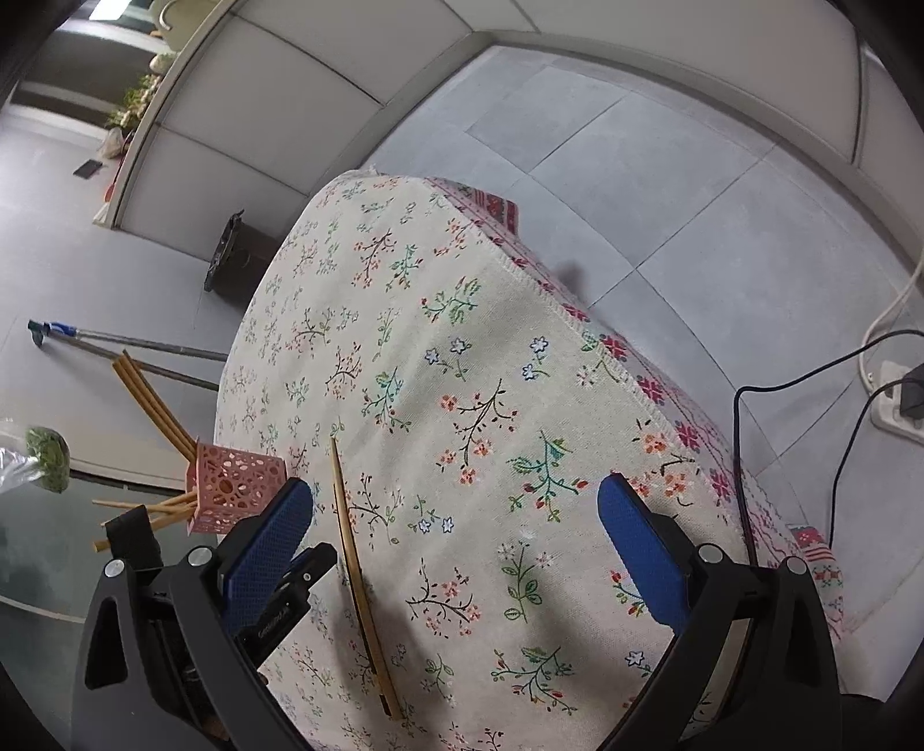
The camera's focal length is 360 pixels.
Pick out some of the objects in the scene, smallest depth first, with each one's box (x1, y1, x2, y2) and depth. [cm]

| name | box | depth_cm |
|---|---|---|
| floral tablecloth | [215, 172, 842, 751] | 20.2 |
| wooden chopstick | [330, 437, 404, 721] | 20.8 |
| pink plastic basket | [186, 443, 286, 534] | 28.1 |
| black trash bin | [204, 210, 281, 306] | 89.3 |

